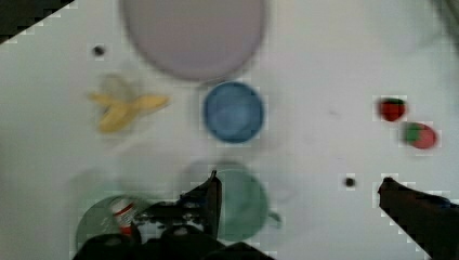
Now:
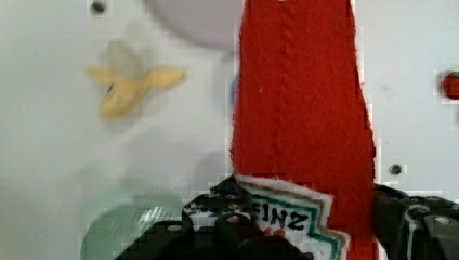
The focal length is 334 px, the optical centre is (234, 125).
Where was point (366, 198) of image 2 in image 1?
moved
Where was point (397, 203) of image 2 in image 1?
on the gripper
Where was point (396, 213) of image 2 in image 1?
on the gripper
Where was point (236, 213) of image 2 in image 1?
on the gripper
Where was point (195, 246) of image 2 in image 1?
on the gripper
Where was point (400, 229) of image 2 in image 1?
on the gripper
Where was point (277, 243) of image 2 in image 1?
on the gripper
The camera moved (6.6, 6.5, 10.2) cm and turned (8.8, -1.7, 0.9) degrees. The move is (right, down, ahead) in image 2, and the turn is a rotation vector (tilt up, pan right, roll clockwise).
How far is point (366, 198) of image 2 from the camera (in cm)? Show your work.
Same point in image 1: it moved, so can't triangulate
Depth ~ 13.3 cm
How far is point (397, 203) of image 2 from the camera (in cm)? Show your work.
Same point in image 1: it moves with the camera, so can't triangulate
Depth ~ 12.7 cm
